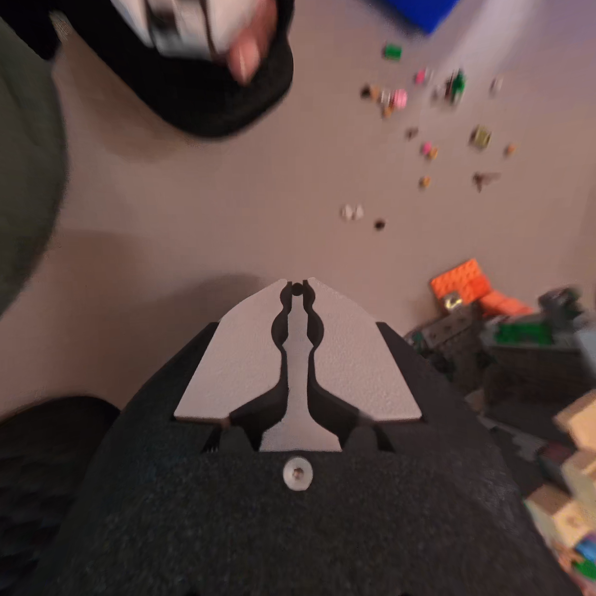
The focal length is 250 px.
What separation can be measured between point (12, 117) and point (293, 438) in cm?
28.7

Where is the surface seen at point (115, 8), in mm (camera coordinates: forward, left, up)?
(185, 135, 214)

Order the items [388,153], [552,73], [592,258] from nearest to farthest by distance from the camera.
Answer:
[388,153] < [592,258] < [552,73]

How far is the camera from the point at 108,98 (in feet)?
0.642

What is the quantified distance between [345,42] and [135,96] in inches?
7.69

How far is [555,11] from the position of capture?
11.24 inches

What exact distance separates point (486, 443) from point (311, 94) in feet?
0.898

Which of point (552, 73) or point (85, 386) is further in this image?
point (552, 73)

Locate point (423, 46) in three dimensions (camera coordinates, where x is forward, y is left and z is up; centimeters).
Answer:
(25.0, -12.6, 25.2)

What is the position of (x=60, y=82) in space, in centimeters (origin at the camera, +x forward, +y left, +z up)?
(19.1, 18.2, 16.5)

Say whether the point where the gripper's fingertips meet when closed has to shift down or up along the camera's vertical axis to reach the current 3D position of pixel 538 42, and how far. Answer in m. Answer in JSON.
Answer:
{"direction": "up", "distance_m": 0.273}

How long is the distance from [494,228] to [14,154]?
1.245 feet

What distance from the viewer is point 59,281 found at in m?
0.176

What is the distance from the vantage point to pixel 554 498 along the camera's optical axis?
0.125 meters

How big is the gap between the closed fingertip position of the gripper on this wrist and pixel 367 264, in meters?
0.094

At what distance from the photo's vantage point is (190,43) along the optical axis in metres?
0.084

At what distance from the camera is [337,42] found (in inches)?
9.23

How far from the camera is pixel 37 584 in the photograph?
1.57 inches

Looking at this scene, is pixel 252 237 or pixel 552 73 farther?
pixel 552 73

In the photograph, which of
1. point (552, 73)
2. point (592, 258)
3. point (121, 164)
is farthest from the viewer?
point (552, 73)

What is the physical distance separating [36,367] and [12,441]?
0.044m

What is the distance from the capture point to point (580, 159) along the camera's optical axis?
0.266 meters

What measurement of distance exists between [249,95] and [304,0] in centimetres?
13.1

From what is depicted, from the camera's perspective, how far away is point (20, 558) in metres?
0.138

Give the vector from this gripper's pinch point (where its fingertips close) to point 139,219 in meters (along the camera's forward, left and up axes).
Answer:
(0.045, 0.120, 0.051)

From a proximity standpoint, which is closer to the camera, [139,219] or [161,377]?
[161,377]

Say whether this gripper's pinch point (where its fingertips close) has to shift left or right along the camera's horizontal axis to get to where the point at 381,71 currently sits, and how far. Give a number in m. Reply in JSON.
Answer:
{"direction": "right", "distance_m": 0.080}
